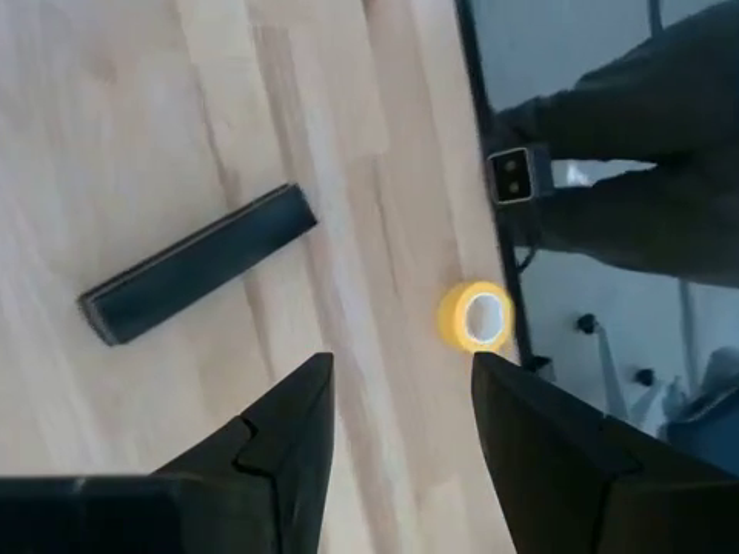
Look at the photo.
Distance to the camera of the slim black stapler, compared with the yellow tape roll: closer.
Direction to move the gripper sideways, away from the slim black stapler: right.
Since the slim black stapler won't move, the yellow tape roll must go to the left in the image to meet it.
